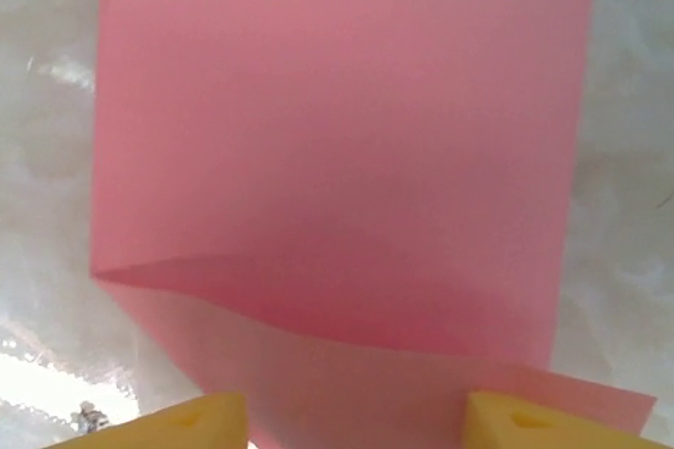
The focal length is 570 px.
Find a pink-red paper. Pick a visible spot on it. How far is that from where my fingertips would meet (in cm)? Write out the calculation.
Where the fingertips would meet: at (357, 418), depth ≈ 9.3 cm
Pink-red paper: at (344, 33), depth ≈ 10.9 cm
Forward = object depth − fingertip depth = 10.9 − 9.3 = 1.6 cm
Right of the fingertips ≈ -0.2 cm
Down from the fingertips ≈ -6.8 cm
Distance = √(forward² + right² + down²) = √(1.6² + (-0.2)² + (-6.8)²) = 7.0 cm
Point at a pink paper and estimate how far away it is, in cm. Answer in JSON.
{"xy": [360, 422], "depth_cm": 12.0}
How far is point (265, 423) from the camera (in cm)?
11.7
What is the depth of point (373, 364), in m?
0.119
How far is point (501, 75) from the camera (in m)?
0.117
